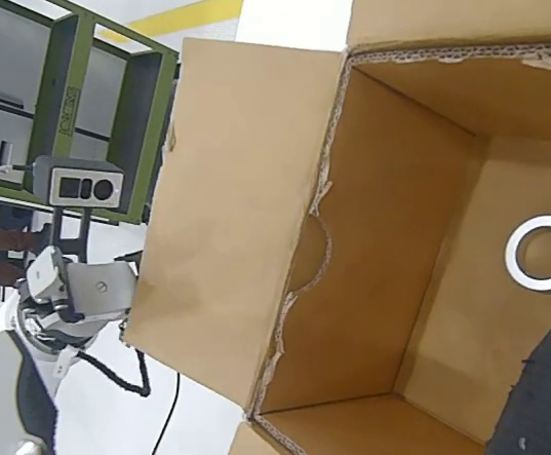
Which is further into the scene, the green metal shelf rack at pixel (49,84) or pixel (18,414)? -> the green metal shelf rack at pixel (49,84)
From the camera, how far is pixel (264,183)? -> about 32.2 cm
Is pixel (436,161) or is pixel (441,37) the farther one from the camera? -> pixel (436,161)
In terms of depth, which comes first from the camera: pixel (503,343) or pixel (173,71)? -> pixel (503,343)
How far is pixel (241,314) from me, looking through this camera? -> about 32.1 cm
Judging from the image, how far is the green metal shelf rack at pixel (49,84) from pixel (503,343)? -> about 183.2 cm
